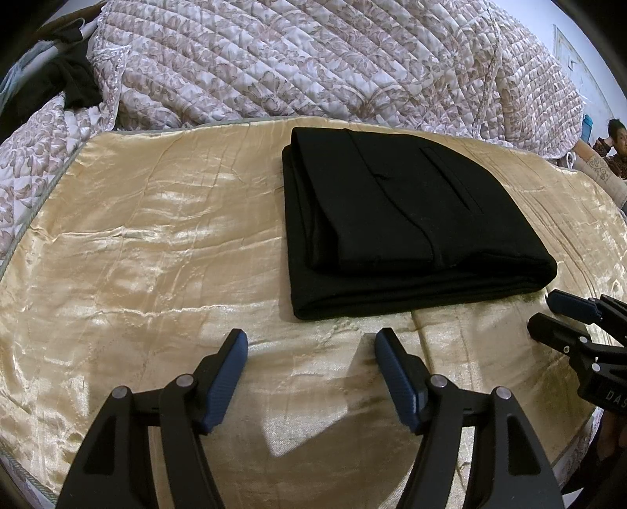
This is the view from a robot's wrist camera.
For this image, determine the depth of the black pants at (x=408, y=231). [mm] Around 121 mm.
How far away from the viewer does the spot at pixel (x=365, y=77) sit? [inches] Its depth is about 12 in.
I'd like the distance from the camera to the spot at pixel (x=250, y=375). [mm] 103 mm, roughly.
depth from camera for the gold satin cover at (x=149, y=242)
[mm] I'd estimate 163 mm.
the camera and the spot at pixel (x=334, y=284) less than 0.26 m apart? yes
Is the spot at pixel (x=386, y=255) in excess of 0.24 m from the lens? no
